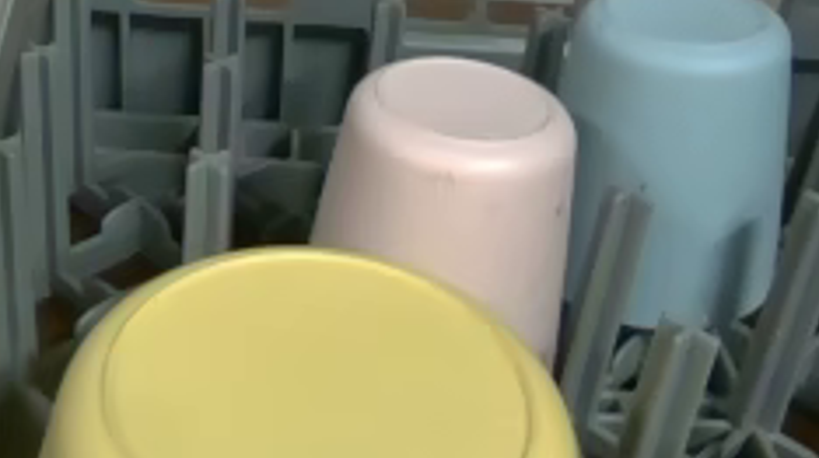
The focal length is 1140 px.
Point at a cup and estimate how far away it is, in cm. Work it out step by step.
Pixel: (456, 138)
Edges: (335, 158), (570, 228)
Apparent span = √((570 − 335)² + (228 − 158)²) = 245 px
True span ≈ 6.1 cm
Depth = focal length × true span ÷ apparent span = 1140 × 6.1 ÷ 245 = 28.4 cm
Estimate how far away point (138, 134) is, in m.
0.446
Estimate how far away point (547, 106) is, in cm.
28.7
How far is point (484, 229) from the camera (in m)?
0.270
